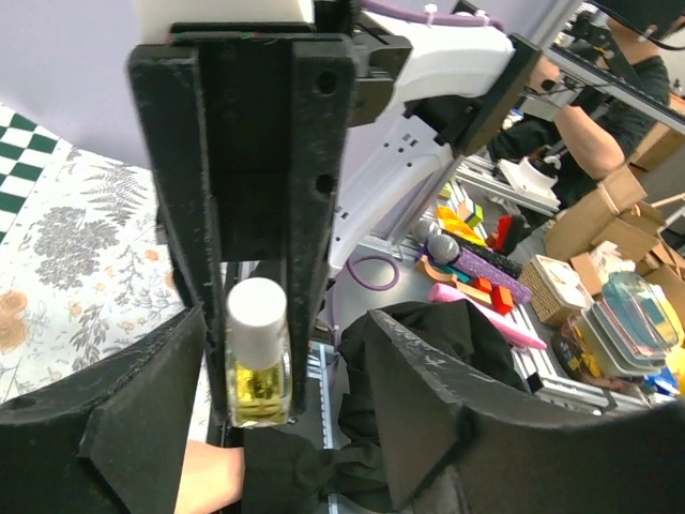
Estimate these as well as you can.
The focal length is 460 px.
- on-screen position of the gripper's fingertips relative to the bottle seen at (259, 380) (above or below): Above.
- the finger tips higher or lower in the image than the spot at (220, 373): Higher.
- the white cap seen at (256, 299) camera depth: 0.125 m.
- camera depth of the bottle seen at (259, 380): 0.144 m.
